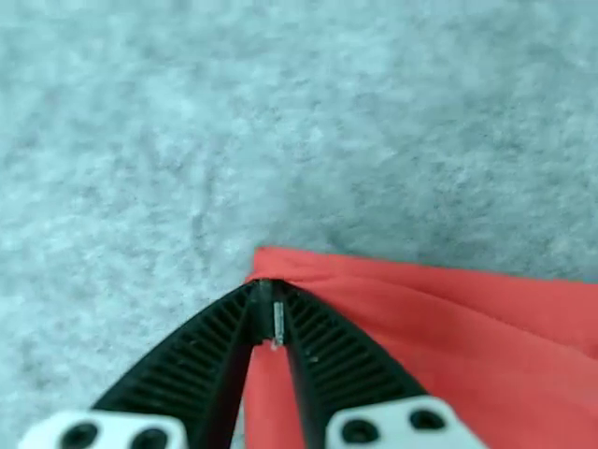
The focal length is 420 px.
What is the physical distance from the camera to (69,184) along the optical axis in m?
0.12

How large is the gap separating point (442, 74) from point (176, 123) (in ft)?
0.23

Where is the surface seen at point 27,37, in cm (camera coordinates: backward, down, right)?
(-10.4, -4.4, -6.4)

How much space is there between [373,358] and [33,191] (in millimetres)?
97

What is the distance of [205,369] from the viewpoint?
0.300 ft

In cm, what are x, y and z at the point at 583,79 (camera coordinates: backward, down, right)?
(-11.6, -3.8, 8.1)

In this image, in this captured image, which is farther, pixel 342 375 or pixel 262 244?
pixel 262 244

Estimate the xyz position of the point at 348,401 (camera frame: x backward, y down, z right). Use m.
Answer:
(-0.082, 0.035, 0.012)

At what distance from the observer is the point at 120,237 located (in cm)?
12.0

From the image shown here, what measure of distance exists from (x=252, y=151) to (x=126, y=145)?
0.03m

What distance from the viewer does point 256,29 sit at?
107mm

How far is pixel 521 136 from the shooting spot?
119 millimetres

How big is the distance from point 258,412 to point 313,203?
68mm

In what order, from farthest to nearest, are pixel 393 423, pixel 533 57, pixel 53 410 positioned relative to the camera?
pixel 53 410 → pixel 533 57 → pixel 393 423

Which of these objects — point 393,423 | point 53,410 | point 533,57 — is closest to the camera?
point 393,423

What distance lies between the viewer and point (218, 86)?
0.362ft

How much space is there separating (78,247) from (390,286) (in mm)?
91

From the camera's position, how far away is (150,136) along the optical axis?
0.370 feet

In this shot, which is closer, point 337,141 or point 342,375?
point 342,375

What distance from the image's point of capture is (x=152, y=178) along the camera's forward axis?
11.6 cm

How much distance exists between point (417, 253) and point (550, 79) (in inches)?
2.34

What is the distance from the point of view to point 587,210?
127 mm

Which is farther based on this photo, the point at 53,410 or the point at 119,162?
the point at 53,410
